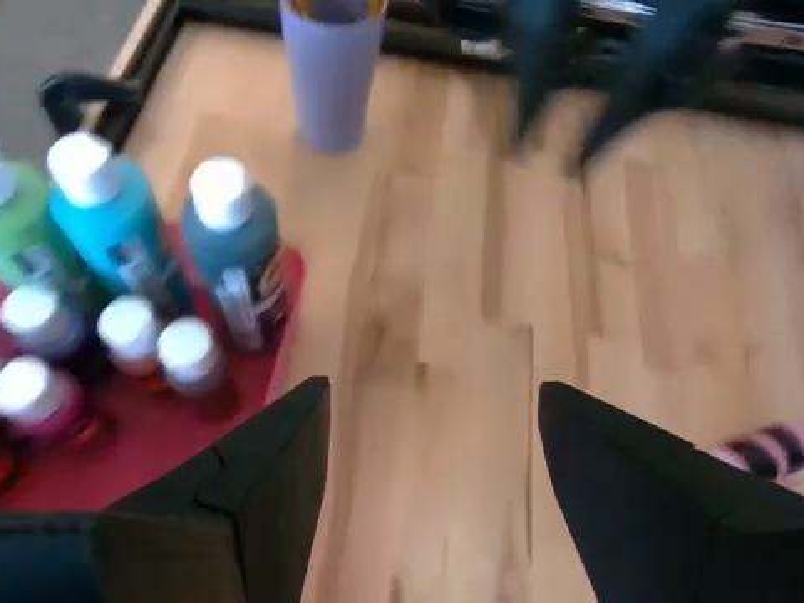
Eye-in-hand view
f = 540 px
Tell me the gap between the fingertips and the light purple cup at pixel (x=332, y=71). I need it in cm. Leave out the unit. 35
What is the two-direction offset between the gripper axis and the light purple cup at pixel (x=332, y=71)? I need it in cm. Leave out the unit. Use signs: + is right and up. [-5, 8]
